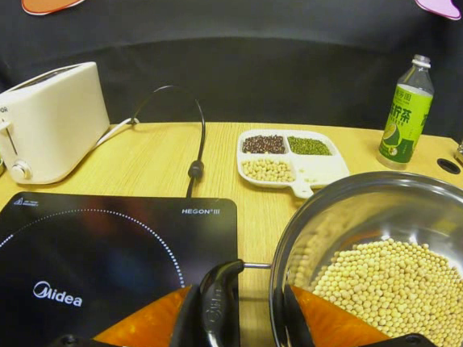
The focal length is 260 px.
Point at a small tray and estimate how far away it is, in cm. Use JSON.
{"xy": [317, 169], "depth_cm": 33.0}
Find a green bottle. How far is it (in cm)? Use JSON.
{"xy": [414, 90], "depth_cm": 27.9}
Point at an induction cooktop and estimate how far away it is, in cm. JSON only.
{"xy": [80, 256], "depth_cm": 16.8}
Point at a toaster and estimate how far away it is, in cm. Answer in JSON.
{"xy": [47, 114], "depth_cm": 25.9}
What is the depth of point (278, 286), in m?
0.13
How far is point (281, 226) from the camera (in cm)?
26.1
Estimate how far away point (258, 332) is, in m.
0.16
